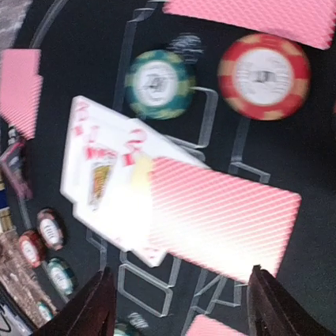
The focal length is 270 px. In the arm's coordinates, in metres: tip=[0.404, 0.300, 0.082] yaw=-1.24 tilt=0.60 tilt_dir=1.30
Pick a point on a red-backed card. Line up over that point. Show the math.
Red-backed card: pixel (224, 218)
Going straight down, the gripper lands at: (235, 227)
Error right in the picture ≈ -0.007 m
Error up in the picture ≈ 0.004 m
Picture right, in the arm's axes = (cos(yaw), sin(yaw)) = (cos(-1.24), sin(-1.24)) = (0.325, -0.946)
Picture up, in the arm's axes = (-sin(yaw), cos(yaw)) = (0.946, 0.325)
Move = error right × picture right + error up × picture up = -0.007 × (0.325, -0.946) + 0.004 × (0.946, 0.325) = (0.002, 0.008) m
New position = tip + move = (0.404, 0.300) + (0.002, 0.008) = (0.406, 0.308) m
Distance to move = √(0.002² + 0.008²) = 0.008 m
Already lined up (within 0.02 m)? 0.008 < 0.02, so yes
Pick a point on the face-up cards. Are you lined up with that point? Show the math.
Face-up cards: pixel (105, 170)
Going straight down, the gripper lands at: (235, 227)
Error right in the picture ≈ -0.098 m
Error up in the picture ≈ 0.023 m
Picture right, in the arm's axes = (cos(yaw), sin(yaw)) = (cos(-1.24), sin(-1.24)) = (0.325, -0.946)
Picture up, in the arm's axes = (-sin(yaw), cos(yaw)) = (0.946, 0.325)
Move = error right × picture right + error up × picture up = -0.098 × (0.325, -0.946) + 0.023 × (0.946, 0.325) = (-0.010, 0.100) m
New position = tip + move = (0.404, 0.300) + (-0.010, 0.100) = (0.394, 0.400) m
Distance to move = √((-0.010)² + 0.100²) = 0.100 m
Lined up (within 0.02 m)? 0.100 ≥ 0.02, so no
